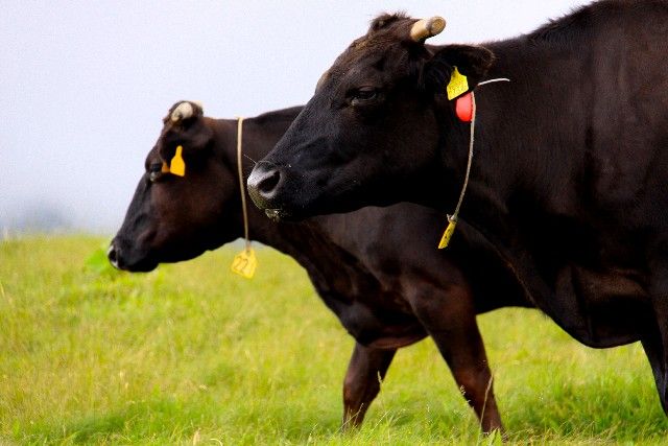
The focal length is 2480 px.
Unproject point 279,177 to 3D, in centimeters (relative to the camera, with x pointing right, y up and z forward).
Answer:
(-28, 24, 1273)

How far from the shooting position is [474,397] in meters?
15.5

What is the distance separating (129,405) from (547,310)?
354cm

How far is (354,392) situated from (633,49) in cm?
510

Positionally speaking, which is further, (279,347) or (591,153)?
(279,347)

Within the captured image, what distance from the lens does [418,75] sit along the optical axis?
42.0 ft

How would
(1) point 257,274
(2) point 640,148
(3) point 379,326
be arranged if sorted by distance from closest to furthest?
(2) point 640,148
(3) point 379,326
(1) point 257,274

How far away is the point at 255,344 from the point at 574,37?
366 inches

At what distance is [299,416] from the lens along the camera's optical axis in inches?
667

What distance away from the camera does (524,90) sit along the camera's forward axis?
1317 cm

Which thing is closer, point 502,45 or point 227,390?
point 502,45

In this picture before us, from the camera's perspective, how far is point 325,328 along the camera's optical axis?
24.6 m

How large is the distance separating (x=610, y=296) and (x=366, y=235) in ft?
11.5

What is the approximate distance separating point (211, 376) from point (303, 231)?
2.65 m

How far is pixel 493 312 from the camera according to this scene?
84.8ft

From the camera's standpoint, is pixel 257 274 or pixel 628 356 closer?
pixel 628 356

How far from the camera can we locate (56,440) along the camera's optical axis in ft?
48.4

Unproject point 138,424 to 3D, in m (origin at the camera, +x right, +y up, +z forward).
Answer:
(-1.22, -1.25, 15.43)

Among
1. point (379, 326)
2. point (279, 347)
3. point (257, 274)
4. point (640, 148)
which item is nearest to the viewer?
point (640, 148)

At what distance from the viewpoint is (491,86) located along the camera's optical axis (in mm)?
13187

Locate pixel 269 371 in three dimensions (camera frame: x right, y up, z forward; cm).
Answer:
(-51, -119, 1987)

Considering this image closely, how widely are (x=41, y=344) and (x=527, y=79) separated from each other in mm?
8070

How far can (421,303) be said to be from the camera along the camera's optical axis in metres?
15.7
